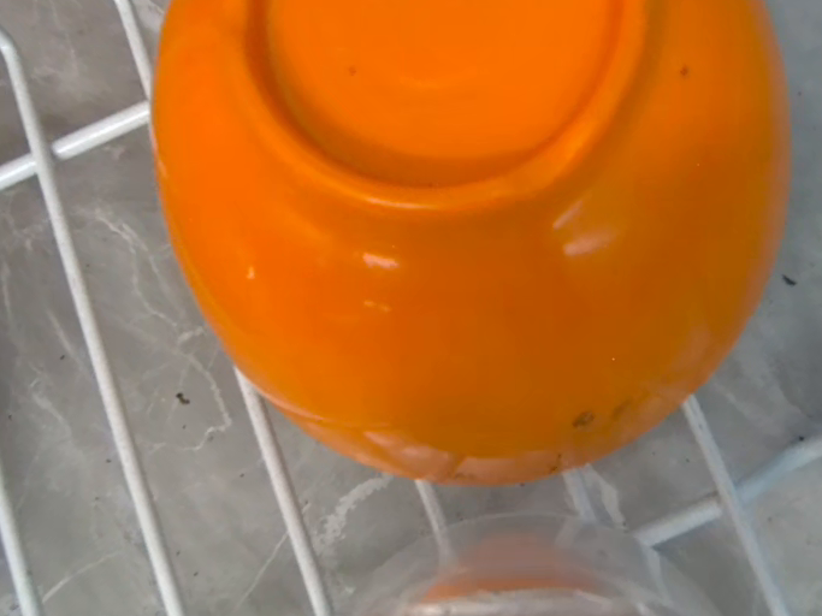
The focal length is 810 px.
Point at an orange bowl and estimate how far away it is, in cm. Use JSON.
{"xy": [469, 93], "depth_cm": 10.4}
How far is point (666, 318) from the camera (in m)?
0.118
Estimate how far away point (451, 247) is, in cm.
10.3
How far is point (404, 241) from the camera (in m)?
0.103
